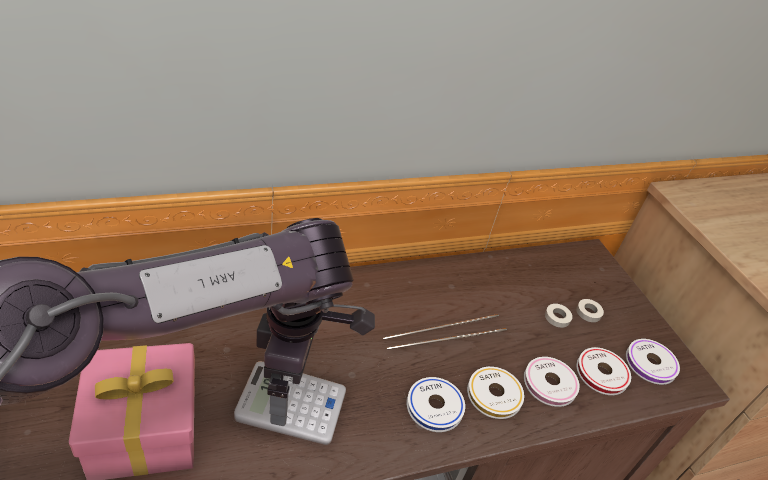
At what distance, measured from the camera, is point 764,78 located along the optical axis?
3.786 feet

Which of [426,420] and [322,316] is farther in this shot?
[426,420]

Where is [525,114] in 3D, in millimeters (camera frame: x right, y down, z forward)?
(244, -216, 1034)

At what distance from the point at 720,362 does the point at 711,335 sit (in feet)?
0.170

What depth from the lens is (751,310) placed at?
41.89 inches

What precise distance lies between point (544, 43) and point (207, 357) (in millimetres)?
725

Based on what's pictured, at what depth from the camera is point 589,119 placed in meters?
1.088

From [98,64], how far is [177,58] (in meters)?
0.096

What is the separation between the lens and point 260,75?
0.840 m

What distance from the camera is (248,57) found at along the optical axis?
2.681 ft

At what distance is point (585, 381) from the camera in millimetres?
1017

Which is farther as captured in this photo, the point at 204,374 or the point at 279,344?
the point at 204,374

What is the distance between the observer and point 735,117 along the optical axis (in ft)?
3.954

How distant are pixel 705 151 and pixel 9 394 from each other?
128.4 centimetres

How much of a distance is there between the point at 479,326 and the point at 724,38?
26.15 inches

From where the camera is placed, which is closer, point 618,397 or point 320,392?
point 320,392

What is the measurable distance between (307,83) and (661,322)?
0.802m

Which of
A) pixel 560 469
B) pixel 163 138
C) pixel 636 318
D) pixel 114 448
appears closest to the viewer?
pixel 114 448

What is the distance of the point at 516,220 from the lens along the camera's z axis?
3.946 ft

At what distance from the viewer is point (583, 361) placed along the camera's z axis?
1034mm

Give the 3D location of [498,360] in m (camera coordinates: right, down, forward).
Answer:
(0.195, 0.206, 1.024)

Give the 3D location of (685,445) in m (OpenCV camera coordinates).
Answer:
(0.622, 0.424, 1.239)

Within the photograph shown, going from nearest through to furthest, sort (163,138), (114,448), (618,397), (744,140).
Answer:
(114,448) < (163,138) < (618,397) < (744,140)
